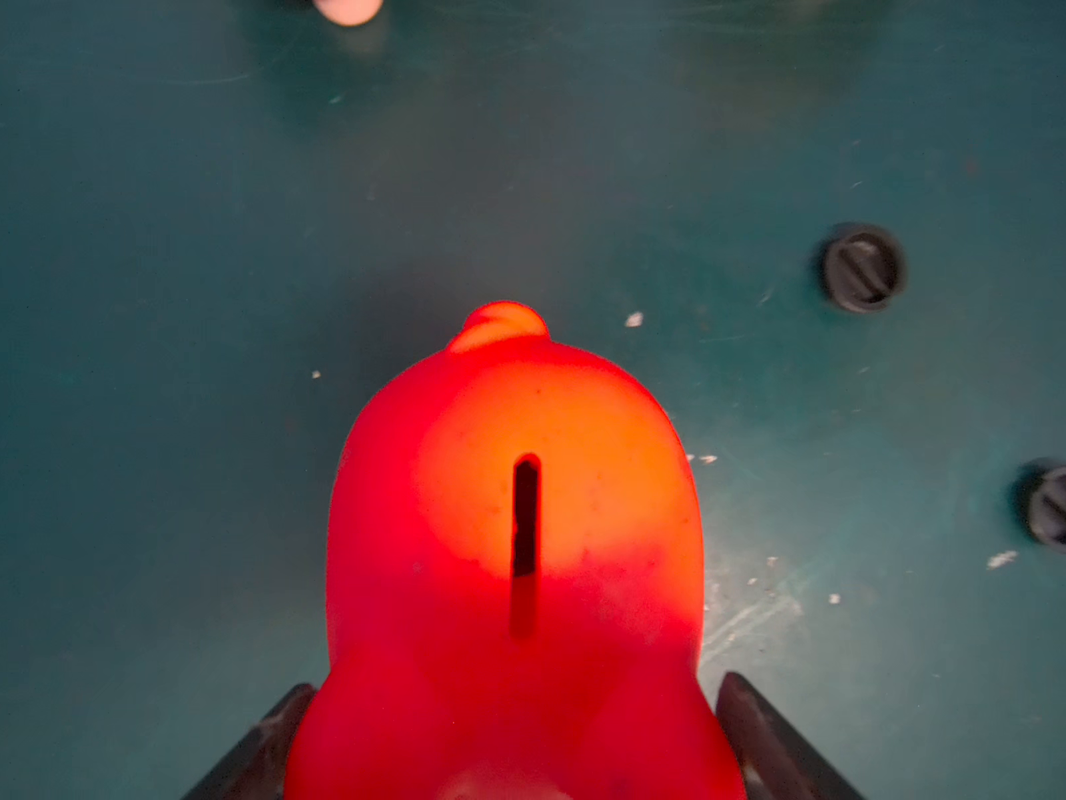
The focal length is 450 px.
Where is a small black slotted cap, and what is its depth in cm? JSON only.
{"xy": [863, 262], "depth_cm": 19.0}
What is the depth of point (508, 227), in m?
0.186
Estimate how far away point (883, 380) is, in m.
0.193
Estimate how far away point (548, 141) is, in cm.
18.7
